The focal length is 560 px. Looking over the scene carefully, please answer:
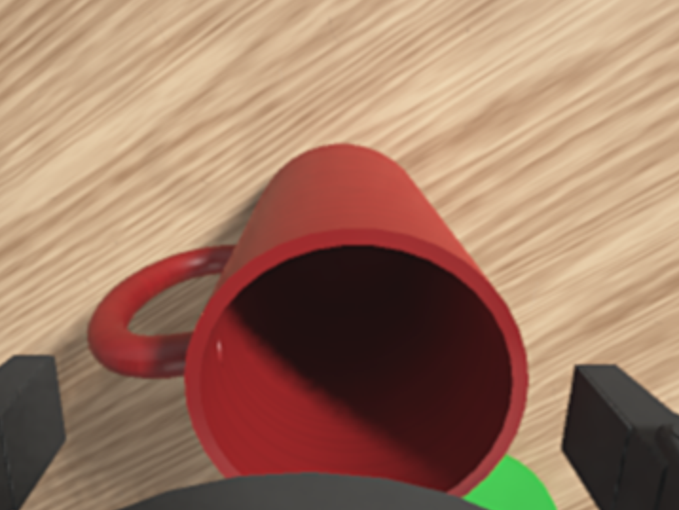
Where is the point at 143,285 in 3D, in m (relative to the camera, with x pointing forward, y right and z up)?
(0.162, -0.059, -0.009)

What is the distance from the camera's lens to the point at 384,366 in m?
0.17

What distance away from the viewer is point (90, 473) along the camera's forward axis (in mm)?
247

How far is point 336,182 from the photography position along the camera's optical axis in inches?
5.29

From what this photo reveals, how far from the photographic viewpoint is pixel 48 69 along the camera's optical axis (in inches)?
7.51

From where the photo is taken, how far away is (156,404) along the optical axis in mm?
236

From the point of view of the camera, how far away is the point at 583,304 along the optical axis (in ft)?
0.74

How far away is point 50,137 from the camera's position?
199mm

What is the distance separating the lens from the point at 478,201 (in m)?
0.21
